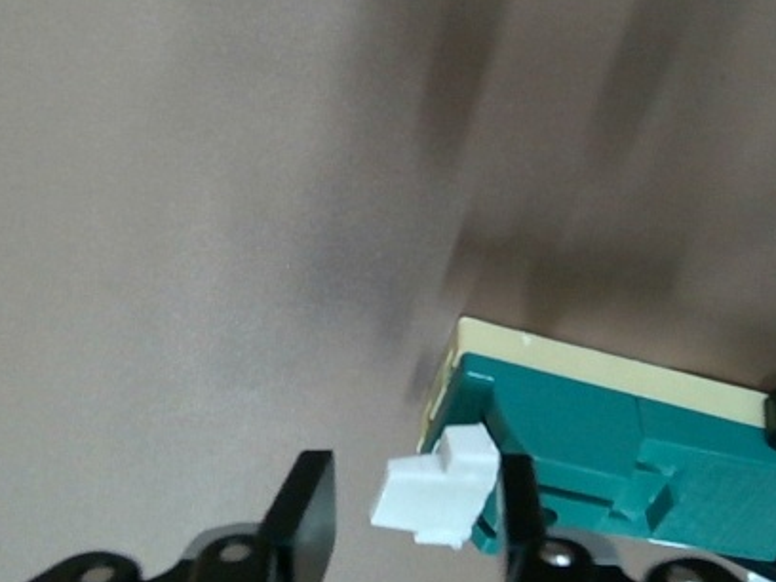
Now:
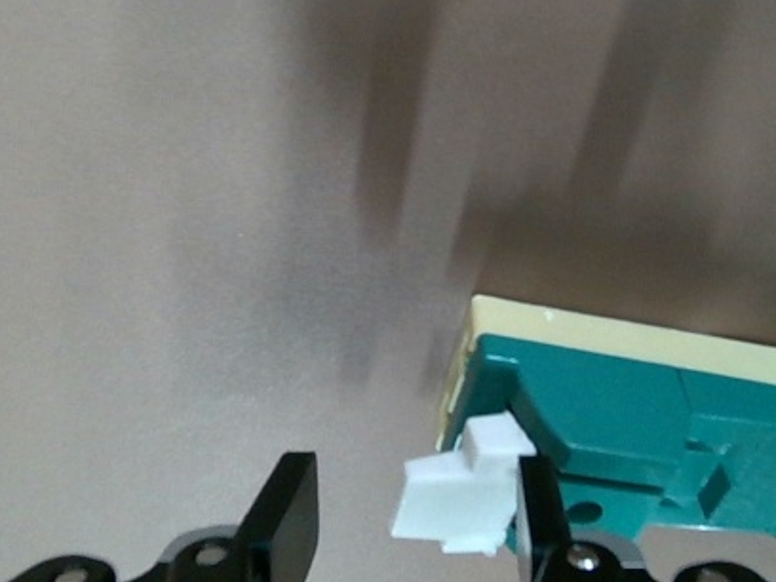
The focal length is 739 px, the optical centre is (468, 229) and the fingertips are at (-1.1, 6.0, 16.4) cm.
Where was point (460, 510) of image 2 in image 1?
[433, 506]
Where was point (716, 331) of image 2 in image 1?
[675, 366]
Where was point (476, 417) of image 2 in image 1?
[453, 426]
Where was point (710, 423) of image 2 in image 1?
[660, 447]
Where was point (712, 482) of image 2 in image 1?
[658, 499]
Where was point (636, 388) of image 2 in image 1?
[597, 411]
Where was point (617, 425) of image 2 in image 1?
[576, 442]
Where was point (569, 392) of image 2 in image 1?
[537, 410]
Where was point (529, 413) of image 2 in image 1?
[500, 426]
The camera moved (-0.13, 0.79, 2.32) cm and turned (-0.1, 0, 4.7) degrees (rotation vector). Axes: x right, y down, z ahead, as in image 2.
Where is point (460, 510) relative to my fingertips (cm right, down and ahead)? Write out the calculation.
Same point in image 1: (433, 506)
Lens distortion: small
Without the rotation = (433, 506) rotated by (0.1, 0, -4.7) degrees = (456, 506)
Shift in x = 456 - 460 = -4 px, too small to triangulate
Estimated depth ~ 16.2 cm
Right of the camera = (x - centre x) * depth / focal length = (460 - 468) * 16.2 / 739 = -0.2 cm
Down from the camera = (y - centre y) * depth / focal length = (510 - 229) * 16.2 / 739 = 6.2 cm
From the fingertips = (right, down, depth) - fingertips = (-0.2, 6.2, 16.2) - (-1.1, 6.0, 16.4) = (0.9, 0.2, -0.2) cm
Between the fingers? yes
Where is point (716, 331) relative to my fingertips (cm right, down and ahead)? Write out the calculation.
Same point in image 1: (675, 366)
Lens distortion: small
Without the rotation = (675, 366) rotated by (0.1, 0, -4.7) degrees = (685, 347)
Shift in x = 685 - 716 = -31 px
Pixels from centre = 685 - 468 = 217 px
Depth = (focal length * move right - pixels from centre * move ahead) / shift = (739 * (-0.13) - 217 * 2.32) / (-31) = (-96.07 - 503.44) / (-31) = -599.51 / (-31) = 19.3 cm
Right of the camera = (x - centre x) * depth / focal length = (716 - 468) * 19.3 / 739 = 6.5 cm
Down from the camera = (y - centre y) * depth / focal length = (331 - 229) * 19.3 / 739 = 2.7 cm
From the fingertips = (right, down, depth) - fingertips = (6.5, 2.7, 19.3) - (-1.1, 6.0, 16.4) = (7.6, -3.3, 2.9) cm
Between the fingers? no
